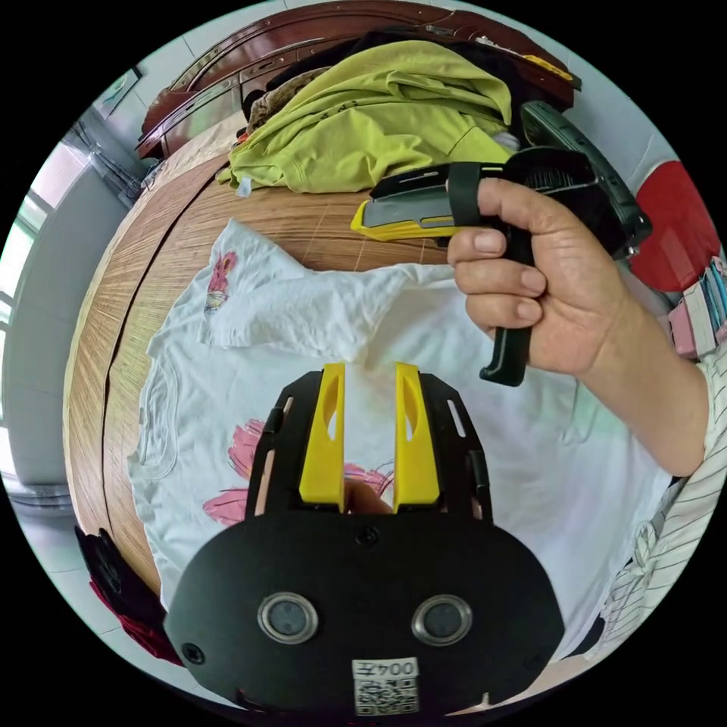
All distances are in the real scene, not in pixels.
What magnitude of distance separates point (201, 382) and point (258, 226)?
31.2 centimetres

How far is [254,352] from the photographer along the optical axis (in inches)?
10.47

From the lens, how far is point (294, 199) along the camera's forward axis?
0.332m

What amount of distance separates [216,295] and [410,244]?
30.3 centimetres

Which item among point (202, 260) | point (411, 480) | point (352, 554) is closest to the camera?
point (352, 554)

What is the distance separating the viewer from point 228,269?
26.2cm

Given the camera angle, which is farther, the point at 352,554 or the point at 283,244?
the point at 283,244

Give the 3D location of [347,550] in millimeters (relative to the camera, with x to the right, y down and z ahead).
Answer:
(-5, 45, 42)

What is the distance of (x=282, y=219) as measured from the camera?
32.5 cm

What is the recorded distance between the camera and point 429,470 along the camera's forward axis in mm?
69

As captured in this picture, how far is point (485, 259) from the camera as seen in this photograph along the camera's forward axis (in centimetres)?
10.5

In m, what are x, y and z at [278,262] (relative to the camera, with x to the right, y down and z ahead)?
(-0.122, -0.150, 0.262)

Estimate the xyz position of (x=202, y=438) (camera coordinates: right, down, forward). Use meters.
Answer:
(-0.259, 0.108, 0.270)

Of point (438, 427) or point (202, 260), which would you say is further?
point (202, 260)

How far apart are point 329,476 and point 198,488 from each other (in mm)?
372

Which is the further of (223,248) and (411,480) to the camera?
(223,248)

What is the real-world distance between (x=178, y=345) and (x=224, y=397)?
0.556 feet

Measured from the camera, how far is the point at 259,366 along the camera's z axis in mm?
264

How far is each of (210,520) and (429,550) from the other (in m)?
0.412

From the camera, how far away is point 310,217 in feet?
1.038

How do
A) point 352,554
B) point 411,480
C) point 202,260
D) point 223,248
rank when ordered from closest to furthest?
1. point 352,554
2. point 411,480
3. point 223,248
4. point 202,260

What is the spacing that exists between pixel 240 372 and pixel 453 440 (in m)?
0.292

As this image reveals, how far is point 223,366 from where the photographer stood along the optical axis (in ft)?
0.932
